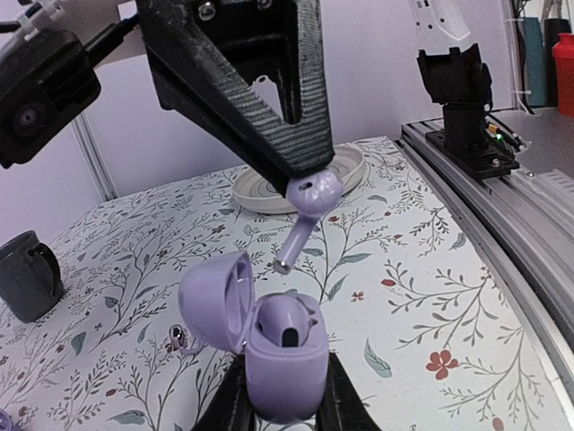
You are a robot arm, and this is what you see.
checking depth order, the spot at column 101, row 129 or the spot at column 365, row 342 nearer the camera?
Answer:
spot at column 365, row 342
the depth at the spot at column 160, row 417 in centimeters?
Answer:
14.8
I need to know which of the spot at column 428, row 233 and the spot at column 467, row 321 is farther from the camera.
Answer:
spot at column 428, row 233
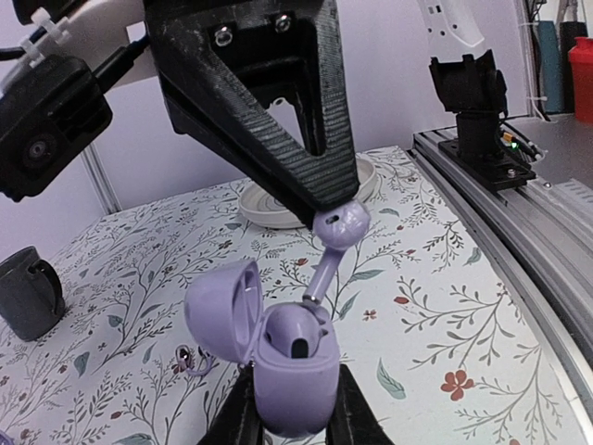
checking depth order, the spot at column 182, row 284 or the spot at column 263, row 349 nearer the camera?
Answer:
spot at column 263, row 349
the depth at the spot at column 446, row 254 in centimeters?
Answer:
24.0
I need to know which of the spot at column 551, row 362 and the spot at column 522, row 176 is farther from the camera.
Answer:
spot at column 522, row 176
